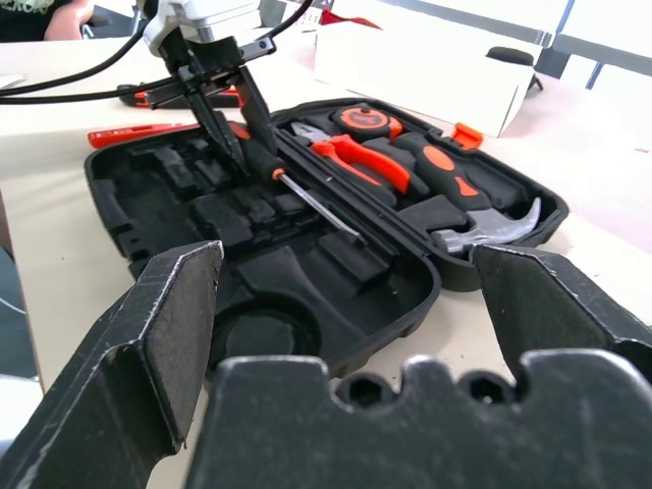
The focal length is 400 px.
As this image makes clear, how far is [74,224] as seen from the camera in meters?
0.276

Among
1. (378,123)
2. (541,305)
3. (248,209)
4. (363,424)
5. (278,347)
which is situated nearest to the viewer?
(363,424)

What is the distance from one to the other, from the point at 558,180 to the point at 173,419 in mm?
424

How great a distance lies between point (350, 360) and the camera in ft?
0.596

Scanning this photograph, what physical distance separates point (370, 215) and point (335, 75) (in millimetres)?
325

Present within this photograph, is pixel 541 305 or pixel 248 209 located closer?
pixel 541 305

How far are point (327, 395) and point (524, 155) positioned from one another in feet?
1.498

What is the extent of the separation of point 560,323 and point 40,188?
353 mm

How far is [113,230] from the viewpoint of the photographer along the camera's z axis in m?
0.232

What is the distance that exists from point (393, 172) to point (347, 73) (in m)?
0.255

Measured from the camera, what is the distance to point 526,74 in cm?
44.3

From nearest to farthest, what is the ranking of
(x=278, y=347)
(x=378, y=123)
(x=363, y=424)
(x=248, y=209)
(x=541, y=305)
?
(x=363, y=424)
(x=541, y=305)
(x=278, y=347)
(x=248, y=209)
(x=378, y=123)

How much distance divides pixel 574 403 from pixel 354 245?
0.702ft

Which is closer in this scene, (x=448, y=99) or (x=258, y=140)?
(x=258, y=140)

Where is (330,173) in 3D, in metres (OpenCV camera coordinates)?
(0.006, -0.050, 0.300)

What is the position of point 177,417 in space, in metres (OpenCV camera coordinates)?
(-0.024, 0.029, 0.066)

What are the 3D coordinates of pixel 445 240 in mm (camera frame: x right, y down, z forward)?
(78, 0, 258)

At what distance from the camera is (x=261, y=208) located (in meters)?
0.269

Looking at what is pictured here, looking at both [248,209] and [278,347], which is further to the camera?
[248,209]

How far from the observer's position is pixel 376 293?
0.783 ft

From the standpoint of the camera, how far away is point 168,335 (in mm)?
65

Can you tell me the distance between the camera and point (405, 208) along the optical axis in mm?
283

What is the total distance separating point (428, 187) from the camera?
1.007 ft
